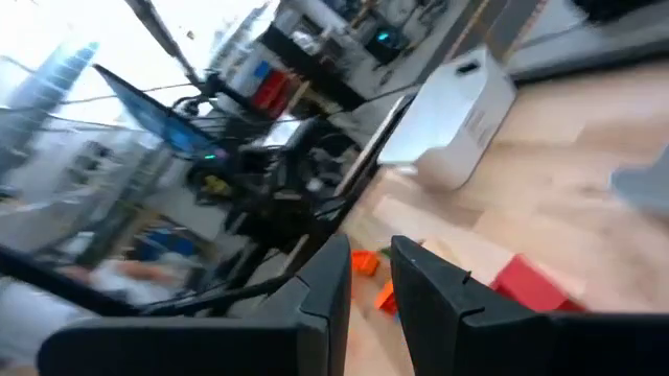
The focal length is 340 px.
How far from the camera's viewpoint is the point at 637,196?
0.201 meters

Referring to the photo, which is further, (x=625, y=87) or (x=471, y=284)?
(x=625, y=87)

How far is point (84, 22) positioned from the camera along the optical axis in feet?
12.341

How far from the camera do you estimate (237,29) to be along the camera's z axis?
189.71 inches

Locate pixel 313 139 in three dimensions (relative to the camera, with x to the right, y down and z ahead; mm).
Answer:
(-93, -179, 1191)

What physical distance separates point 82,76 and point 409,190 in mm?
4603

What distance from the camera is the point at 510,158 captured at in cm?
42.3

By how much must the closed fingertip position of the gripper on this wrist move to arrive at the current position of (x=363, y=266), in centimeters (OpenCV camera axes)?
(2.7, 10.2, 42.5)

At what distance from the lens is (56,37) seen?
3.689 m

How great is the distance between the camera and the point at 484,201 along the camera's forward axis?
417 millimetres

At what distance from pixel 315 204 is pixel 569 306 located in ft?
2.129

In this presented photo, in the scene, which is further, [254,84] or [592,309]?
[254,84]

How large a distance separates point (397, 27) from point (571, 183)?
200.74 inches

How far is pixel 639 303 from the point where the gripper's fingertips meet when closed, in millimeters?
235

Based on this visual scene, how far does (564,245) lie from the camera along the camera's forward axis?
0.972ft

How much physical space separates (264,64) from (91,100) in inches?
88.26

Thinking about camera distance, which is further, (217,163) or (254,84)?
(254,84)

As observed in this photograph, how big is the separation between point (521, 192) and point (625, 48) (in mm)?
184

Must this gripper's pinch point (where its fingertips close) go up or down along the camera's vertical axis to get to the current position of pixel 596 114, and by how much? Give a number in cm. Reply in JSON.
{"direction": "up", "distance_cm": 9.8}

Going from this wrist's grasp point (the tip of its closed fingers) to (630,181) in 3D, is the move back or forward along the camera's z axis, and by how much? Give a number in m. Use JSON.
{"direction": "forward", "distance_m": 0.096}

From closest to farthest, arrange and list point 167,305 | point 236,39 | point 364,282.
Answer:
point 364,282 < point 167,305 < point 236,39

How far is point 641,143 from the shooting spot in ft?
0.960

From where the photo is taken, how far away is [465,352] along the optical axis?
0.063 metres

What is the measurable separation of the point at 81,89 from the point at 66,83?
0.156 metres

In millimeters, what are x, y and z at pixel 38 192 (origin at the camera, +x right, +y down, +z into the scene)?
(-3311, 26, 3673)

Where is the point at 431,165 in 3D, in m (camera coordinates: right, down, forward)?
(0.123, -0.033, 0.455)

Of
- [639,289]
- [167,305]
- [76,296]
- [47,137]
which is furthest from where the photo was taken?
[47,137]
